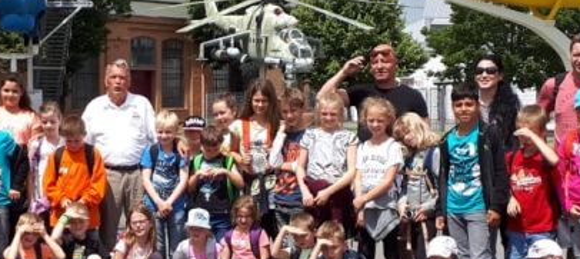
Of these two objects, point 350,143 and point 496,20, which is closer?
point 350,143

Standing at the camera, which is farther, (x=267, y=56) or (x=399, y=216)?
(x=267, y=56)

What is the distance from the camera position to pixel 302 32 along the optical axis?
48.2 metres

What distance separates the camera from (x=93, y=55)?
4717cm

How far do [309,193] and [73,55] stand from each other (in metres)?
39.1

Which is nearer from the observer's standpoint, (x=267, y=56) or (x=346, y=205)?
(x=346, y=205)

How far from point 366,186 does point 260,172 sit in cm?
101

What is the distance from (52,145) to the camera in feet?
28.6

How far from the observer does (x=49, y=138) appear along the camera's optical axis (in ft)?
28.7

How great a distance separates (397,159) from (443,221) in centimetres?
54

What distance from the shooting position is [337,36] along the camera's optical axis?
51942mm

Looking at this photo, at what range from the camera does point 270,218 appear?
873 centimetres

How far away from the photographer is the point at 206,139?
8.52 metres

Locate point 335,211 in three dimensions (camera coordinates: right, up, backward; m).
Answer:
(0.32, -0.58, -8.20)

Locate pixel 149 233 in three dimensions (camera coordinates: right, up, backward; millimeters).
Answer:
(-1047, -778, -8446)

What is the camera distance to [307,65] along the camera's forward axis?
142ft

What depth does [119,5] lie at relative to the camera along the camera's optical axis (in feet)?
155

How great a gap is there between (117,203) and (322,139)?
1774 millimetres

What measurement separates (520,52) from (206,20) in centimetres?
1276

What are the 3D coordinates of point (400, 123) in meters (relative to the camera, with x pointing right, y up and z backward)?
(0.77, 0.04, -8.08)

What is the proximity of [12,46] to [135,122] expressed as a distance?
114 ft
